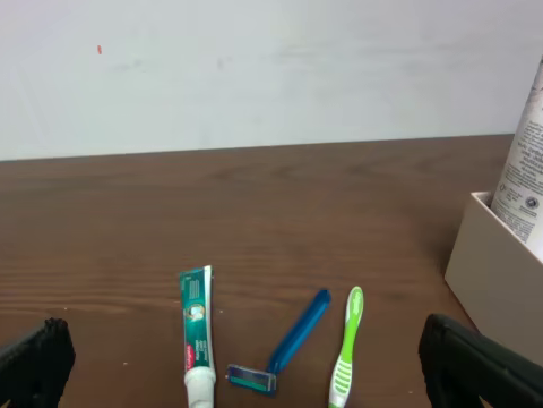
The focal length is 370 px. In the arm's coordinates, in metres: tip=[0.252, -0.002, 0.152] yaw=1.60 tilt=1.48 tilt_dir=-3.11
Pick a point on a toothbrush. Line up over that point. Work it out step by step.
Toothbrush: pixel (341, 383)
Where the gripper would land: below the picture
Offset right in the picture ≈ 0.066 m
Offset up in the picture ≈ 0.086 m
Picture right, in the arm's axes = (cos(yaw), sin(yaw)) = (cos(1.60), sin(1.60)) = (-0.029, 1.000)
Picture up, in the arm's axes = (-sin(yaw), cos(yaw)) = (-1.000, -0.029)
Move = offset right × picture right + offset up × picture up = 0.066 × (-0.029, 1.000) + 0.086 × (-1.000, -0.029) = (-0.088, 0.064) m
New position = tip + move = (0.252, -0.002) + (-0.088, 0.064) = (0.164, 0.062) m
Length of the move = √((-0.088)² + 0.064²) = 0.109 m
Lined up to begin with (within 0.02 m)? 0.109 ≥ 0.02, so no
